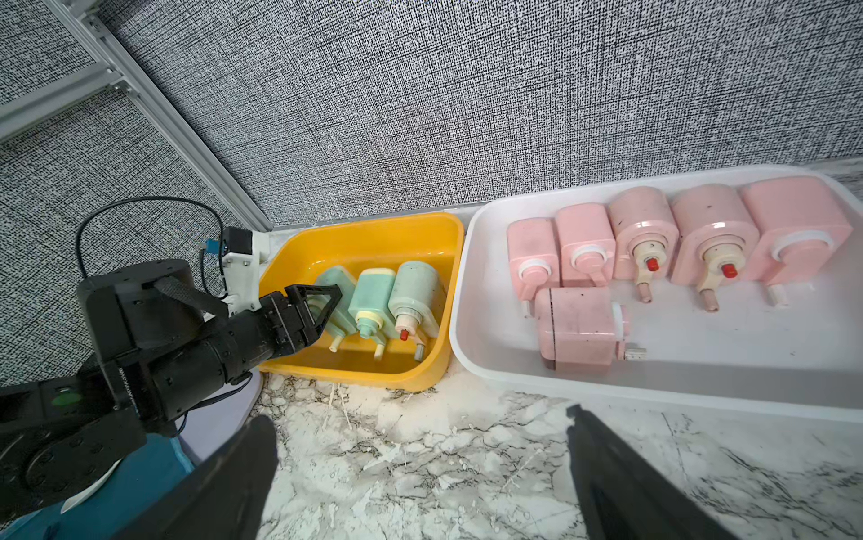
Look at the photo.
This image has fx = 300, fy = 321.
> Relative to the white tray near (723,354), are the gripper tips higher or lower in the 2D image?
lower
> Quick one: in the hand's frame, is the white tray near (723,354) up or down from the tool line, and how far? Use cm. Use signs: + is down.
+11.6
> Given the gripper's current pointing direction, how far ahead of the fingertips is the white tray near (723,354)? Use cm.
16.2
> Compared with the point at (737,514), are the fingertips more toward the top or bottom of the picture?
top
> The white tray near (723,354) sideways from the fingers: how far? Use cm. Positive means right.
+28.9
